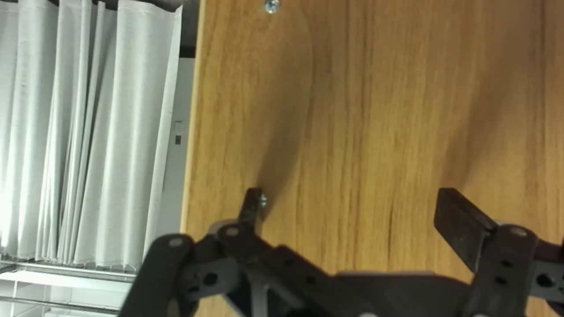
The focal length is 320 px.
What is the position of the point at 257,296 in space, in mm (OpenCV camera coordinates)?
(-8, 41, 97)

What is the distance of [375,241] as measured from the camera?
0.171 metres

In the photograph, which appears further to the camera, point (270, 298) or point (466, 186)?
point (466, 186)

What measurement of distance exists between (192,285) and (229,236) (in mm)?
21

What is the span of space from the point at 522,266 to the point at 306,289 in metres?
0.061

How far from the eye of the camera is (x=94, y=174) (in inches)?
83.37

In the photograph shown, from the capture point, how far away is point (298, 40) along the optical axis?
0.163 meters

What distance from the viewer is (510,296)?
0.253 ft

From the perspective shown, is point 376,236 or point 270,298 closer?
point 270,298

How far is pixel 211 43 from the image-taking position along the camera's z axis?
0.159 meters

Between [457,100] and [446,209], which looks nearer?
[446,209]

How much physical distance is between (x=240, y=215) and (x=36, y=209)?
2.421 meters

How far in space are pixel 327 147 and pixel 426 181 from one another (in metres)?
0.057

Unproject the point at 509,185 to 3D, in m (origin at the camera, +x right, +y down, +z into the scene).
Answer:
(0.122, 0.014, 0.175)

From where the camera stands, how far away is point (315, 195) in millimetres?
167

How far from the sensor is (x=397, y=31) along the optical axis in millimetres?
171

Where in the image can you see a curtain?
(115, 132)

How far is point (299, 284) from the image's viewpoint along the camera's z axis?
0.083 metres
